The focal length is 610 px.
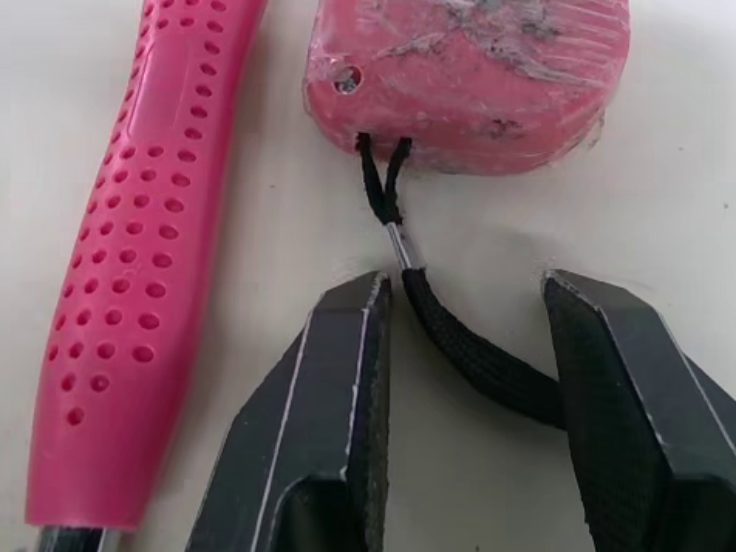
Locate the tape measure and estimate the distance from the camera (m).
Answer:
[469, 33], 0.100 m

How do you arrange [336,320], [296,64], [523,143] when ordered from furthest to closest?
1. [296,64]
2. [523,143]
3. [336,320]

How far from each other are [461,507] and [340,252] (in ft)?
0.146

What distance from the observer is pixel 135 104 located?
10.3 cm

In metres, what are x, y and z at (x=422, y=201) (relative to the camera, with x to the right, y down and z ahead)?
(0.010, -0.013, 0.108)

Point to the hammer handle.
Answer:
(146, 240)

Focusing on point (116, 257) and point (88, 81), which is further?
point (88, 81)

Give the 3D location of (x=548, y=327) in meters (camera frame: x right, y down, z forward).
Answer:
(0.029, 0.008, 0.098)

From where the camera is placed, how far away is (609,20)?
0.103 metres

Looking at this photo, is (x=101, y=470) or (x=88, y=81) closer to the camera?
(x=101, y=470)

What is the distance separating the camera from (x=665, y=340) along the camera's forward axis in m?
0.068

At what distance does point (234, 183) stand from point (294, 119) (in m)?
0.017

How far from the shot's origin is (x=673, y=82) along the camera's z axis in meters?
0.119

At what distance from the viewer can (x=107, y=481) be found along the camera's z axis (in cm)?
8.2

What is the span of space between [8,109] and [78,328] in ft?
0.182

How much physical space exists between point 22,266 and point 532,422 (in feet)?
0.282

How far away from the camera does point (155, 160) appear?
99 mm

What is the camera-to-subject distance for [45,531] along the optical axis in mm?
83

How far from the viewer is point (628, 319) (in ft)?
0.233
